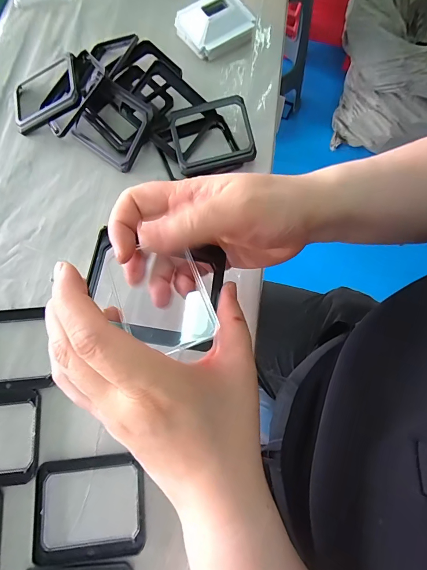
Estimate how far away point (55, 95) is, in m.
0.338
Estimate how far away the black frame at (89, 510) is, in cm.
25.2
